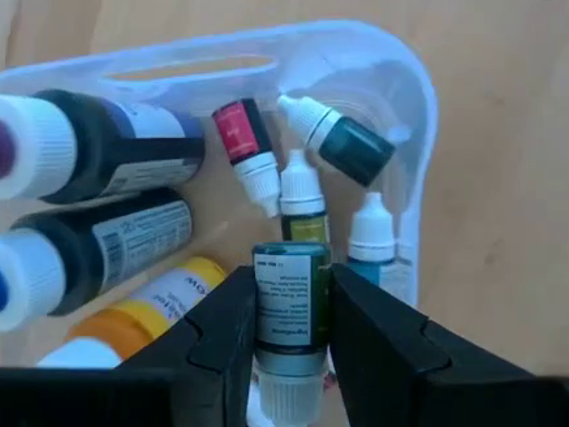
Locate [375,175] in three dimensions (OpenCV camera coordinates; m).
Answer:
(0.033, -0.014, 0.162)

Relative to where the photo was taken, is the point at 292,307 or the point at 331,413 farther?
the point at 331,413

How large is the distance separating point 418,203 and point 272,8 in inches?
3.97

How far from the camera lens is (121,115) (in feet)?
0.429

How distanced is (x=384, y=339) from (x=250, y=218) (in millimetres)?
131

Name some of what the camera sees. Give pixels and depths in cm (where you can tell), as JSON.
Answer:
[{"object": "small green dropper bottle", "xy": [292, 296], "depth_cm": 9.4}, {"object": "dark teal bottle", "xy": [350, 146], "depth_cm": 16.0}, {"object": "clear plastic tray", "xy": [406, 89]}, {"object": "small red bottle", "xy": [241, 136], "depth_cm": 16.6}]

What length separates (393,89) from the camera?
0.172m

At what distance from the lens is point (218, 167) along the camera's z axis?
19.4cm

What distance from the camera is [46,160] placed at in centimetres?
10.1

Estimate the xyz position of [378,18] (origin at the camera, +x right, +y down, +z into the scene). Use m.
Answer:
(0.036, -0.076, 0.169)

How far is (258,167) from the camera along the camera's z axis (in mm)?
169

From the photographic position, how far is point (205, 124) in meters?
0.191

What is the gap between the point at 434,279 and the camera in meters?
0.182

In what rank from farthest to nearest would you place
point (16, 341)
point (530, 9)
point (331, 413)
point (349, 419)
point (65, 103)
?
point (16, 341)
point (331, 413)
point (530, 9)
point (65, 103)
point (349, 419)

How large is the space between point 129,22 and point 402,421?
0.645 ft

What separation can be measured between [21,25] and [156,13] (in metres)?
0.080

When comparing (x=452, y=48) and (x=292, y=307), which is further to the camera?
(x=452, y=48)

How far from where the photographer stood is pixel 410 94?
0.170 m
